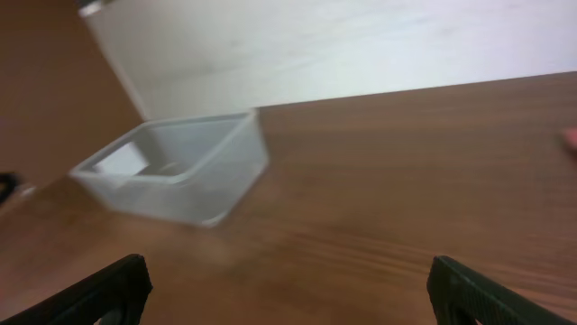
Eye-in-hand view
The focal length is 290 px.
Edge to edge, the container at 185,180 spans 32.6 cm.
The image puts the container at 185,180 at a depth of 35.5 cm.
